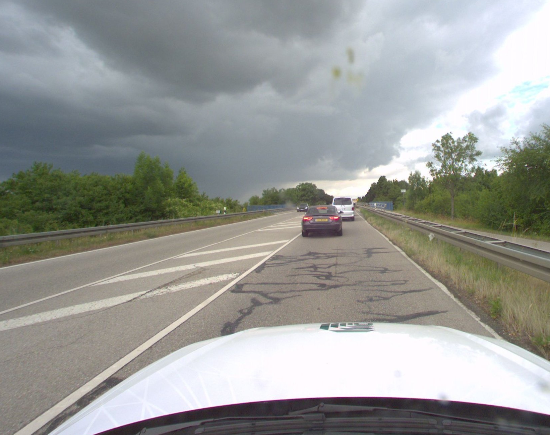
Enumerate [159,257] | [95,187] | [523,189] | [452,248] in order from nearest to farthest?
[452,248] < [159,257] < [523,189] < [95,187]

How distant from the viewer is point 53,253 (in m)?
12.0

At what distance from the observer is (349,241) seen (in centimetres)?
1239

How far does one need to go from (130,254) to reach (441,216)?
20014mm

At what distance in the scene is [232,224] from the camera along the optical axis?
26.7m

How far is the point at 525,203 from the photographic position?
1255cm

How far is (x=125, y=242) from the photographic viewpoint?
1525 cm

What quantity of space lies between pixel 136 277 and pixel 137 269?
0.95 metres

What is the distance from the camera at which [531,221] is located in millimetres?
12600

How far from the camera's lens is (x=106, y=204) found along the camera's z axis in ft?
71.5

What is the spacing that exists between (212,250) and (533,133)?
12525mm

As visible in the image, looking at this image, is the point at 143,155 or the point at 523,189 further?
the point at 143,155

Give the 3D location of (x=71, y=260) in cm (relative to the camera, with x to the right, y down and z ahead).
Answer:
(-579, 120, 1118)

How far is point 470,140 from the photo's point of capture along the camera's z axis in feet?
64.5

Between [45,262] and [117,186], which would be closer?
[45,262]

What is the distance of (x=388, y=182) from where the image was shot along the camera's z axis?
2842 inches

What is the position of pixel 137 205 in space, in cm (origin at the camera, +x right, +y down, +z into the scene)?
(-875, -86, 2408)

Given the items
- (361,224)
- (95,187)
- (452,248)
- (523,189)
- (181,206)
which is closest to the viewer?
(452,248)

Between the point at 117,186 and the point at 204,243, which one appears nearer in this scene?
the point at 204,243

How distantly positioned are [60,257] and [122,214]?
36.7ft

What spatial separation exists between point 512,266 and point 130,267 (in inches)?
338

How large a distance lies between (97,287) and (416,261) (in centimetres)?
685

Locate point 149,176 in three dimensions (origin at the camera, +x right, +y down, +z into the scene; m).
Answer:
(-8.27, -2.84, 24.59)
